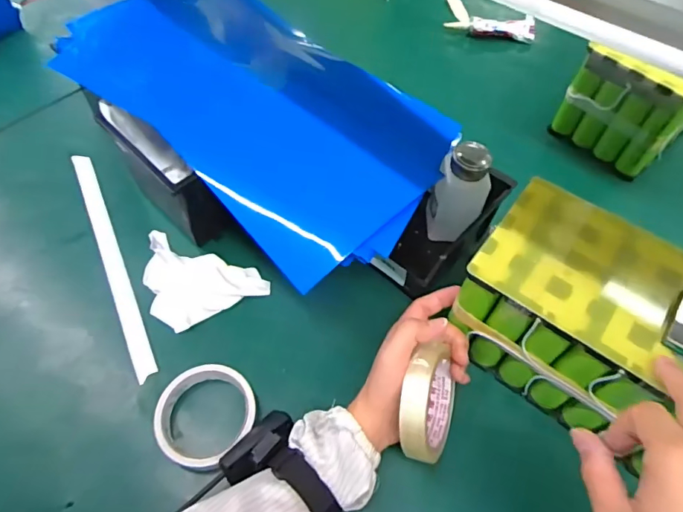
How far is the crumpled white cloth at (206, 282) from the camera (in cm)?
53.1
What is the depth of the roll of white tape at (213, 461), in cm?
45.2
